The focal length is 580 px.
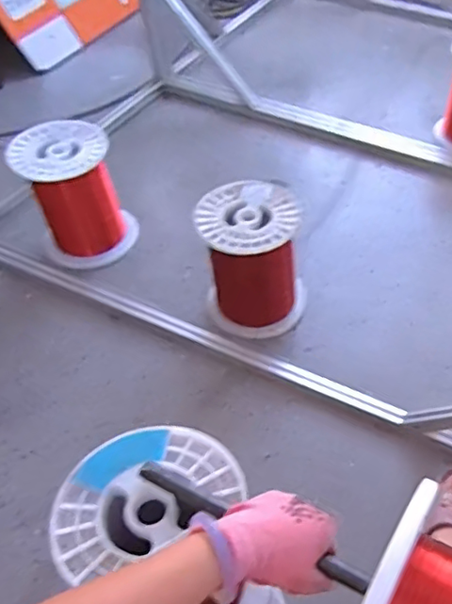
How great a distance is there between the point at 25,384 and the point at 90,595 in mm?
888

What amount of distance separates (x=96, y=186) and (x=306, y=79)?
85.6 centimetres

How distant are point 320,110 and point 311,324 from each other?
79.8 cm

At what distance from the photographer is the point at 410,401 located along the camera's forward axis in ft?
3.53

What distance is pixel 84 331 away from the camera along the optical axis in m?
1.27

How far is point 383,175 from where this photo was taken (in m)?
1.55

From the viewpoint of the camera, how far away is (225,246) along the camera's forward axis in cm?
107.7

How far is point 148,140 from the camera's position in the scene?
1.79m

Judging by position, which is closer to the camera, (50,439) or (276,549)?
(276,549)

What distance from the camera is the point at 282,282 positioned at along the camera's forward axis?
1197 mm

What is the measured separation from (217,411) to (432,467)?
0.42 m

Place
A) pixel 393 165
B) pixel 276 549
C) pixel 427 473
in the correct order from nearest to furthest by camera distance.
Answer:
pixel 276 549 < pixel 427 473 < pixel 393 165

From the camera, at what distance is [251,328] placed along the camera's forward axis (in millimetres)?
1221

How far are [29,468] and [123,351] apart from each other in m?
0.29

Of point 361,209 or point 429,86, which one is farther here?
point 429,86

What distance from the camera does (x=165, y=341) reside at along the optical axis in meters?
1.23

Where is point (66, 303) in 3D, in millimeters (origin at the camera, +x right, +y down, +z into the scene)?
(-334, 17, 1342)

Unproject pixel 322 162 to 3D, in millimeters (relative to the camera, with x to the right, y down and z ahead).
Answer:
(268, -360, 1604)

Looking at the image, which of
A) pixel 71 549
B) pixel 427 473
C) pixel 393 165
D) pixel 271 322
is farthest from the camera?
pixel 393 165

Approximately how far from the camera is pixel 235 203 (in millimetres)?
1149

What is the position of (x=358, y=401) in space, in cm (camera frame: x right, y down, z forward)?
(25.4, 19.3, 106.6)

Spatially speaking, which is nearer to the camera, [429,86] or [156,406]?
[156,406]

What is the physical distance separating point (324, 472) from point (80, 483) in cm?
54.3
